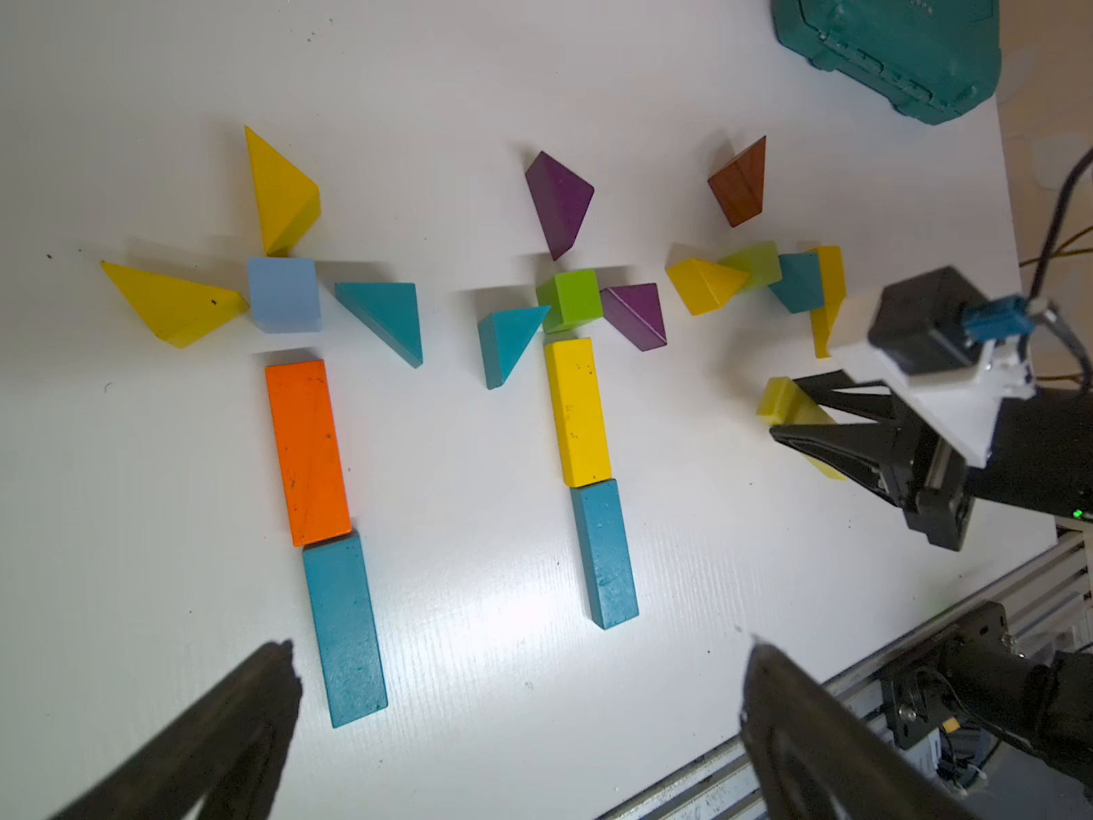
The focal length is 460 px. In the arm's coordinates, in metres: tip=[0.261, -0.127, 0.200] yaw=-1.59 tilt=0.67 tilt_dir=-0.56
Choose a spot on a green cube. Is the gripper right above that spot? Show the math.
Green cube: pixel (569, 292)
Spot straight below the gripper: (398, 530)
Offset right in the image ≈ 0.095 m
Offset up in the image ≈ 0.135 m
Image right, in the arm's axes = (cos(yaw), sin(yaw)) = (cos(-1.59), sin(-1.59)) = (-0.019, -1.000)
Image up, in the arm's axes = (-sin(yaw), cos(yaw)) = (1.000, -0.019)
Move = offset right × image right + offset up × image up = 0.095 × (-0.019, -1.000) + 0.135 × (1.000, -0.019) = (0.133, -0.098) m
Goal = tip + move = (0.261, -0.127) + (0.133, -0.098) = (0.394, -0.225) m
Distance to move = √(0.133² + (-0.098)²) = 0.165 m
Lined up (within 0.02 m)? 0.165 ≥ 0.02, so no
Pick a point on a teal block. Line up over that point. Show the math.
Teal block: pixel (332, 562)
Spot straight below the gripper: (398, 530)
Offset right in the image ≈ -0.036 m
Offset up in the image ≈ -0.012 m
Image right, in the arm's axes = (cos(yaw), sin(yaw)) = (cos(-1.59), sin(-1.59)) = (-0.019, -1.000)
Image up, in the arm's axes = (-sin(yaw), cos(yaw)) = (1.000, -0.019)
Move = offset right × image right + offset up × image up = -0.036 × (-0.019, -1.000) + (-0.012) × (1.000, -0.019) = (-0.011, 0.036) m
Goal = tip + move = (0.261, -0.127) + (-0.011, 0.036) = (0.250, -0.091) m
Distance to move = √((-0.011)² + 0.036²) = 0.038 m
Lined up before moving (within 0.02 m)? 0.038 ≥ 0.02, so no
